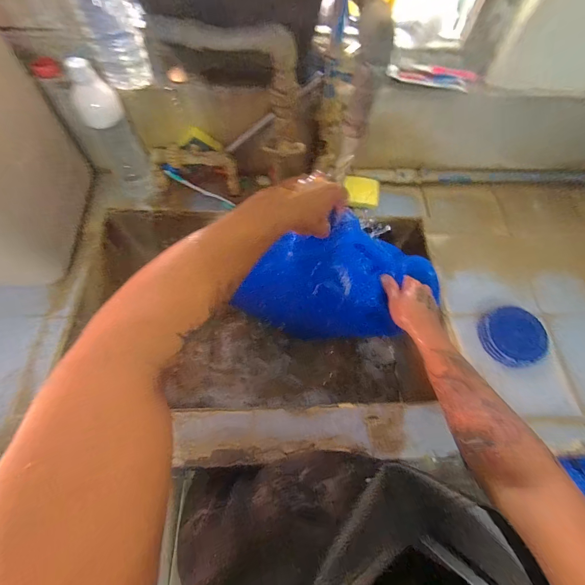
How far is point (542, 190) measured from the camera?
731mm

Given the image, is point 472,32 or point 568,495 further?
point 472,32

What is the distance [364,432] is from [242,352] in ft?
1.40

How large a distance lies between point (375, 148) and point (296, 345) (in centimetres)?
54.2

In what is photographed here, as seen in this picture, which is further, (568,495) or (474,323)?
(474,323)

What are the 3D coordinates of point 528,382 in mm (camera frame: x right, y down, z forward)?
(434, 165, 552)

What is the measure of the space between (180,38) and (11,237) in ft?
1.41

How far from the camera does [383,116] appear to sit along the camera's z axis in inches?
25.76

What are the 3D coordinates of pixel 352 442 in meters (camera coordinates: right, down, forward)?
(0.102, 0.253, 0.504)

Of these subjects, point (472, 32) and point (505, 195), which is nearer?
point (472, 32)

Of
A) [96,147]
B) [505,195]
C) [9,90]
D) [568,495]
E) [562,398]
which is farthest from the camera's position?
[505,195]

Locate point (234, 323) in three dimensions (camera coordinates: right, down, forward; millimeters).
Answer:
(-168, 90, 870)

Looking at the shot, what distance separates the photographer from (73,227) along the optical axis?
0.61 metres

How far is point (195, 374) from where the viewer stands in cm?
80.9

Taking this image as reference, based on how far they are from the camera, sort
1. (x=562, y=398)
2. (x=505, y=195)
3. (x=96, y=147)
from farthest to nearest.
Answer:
(x=505, y=195) → (x=96, y=147) → (x=562, y=398)

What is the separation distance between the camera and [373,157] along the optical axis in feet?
2.35

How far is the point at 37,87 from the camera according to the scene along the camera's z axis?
0.53 m

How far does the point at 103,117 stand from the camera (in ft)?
1.81

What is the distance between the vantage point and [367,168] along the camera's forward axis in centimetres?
73.5

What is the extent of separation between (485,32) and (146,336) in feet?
2.50

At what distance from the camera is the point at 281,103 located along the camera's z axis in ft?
1.60

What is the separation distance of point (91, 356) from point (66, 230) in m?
0.52

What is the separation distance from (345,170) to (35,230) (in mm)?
649
